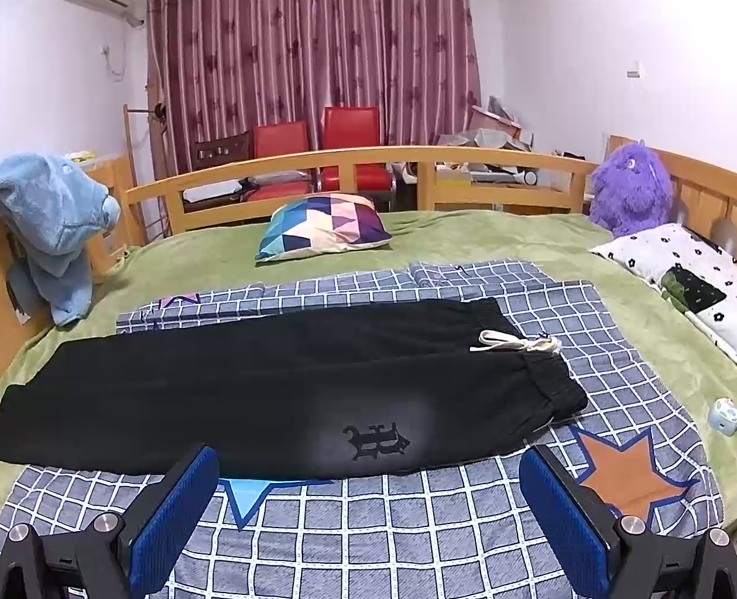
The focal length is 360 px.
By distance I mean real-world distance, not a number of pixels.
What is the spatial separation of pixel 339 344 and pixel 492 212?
951mm

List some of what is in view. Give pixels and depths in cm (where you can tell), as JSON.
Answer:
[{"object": "coloured cushion", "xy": [328, 225], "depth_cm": 98.8}, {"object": "purple plush toy", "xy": [633, 188], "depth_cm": 98.9}, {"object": "dark logo", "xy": [376, 440], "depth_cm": 38.9}, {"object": "green blanket", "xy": [480, 238], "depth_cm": 106.4}, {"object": "small round toy", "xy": [723, 415]}, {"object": "white flowered pillow", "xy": [714, 291]}]

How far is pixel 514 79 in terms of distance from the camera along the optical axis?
2.098 m

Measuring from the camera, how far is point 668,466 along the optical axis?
299 mm

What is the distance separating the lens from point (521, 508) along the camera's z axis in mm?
296

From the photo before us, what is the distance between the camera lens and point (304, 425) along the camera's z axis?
16.04 inches

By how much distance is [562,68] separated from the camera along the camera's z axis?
152.3 cm

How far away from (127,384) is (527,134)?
97.17 inches

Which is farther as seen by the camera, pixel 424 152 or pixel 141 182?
pixel 141 182

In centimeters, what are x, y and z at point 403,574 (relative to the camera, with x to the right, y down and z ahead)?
(3.1, 23.9, 25.0)

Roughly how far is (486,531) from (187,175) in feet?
4.440

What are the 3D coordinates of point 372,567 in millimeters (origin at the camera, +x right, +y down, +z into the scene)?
(3, 235, 257)

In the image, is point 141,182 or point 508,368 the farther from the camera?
point 141,182

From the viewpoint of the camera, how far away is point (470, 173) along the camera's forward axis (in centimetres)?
189.7

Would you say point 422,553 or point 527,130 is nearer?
point 422,553

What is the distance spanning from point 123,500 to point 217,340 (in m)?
0.334

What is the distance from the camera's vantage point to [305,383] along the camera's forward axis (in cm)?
46.1

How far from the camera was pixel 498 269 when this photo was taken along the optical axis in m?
0.820
